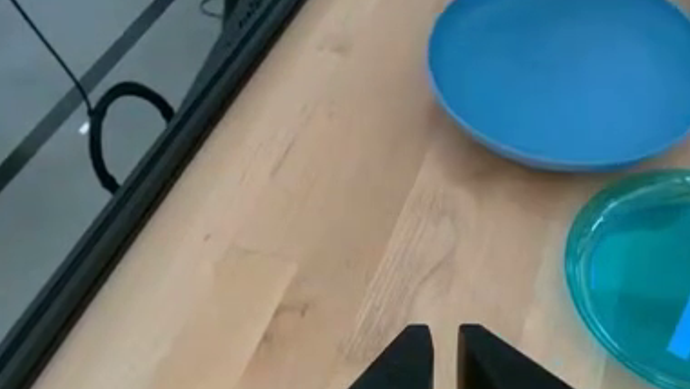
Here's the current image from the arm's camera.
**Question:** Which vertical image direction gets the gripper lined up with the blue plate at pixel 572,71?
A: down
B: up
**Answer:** B

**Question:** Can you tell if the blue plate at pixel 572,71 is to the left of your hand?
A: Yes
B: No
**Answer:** B

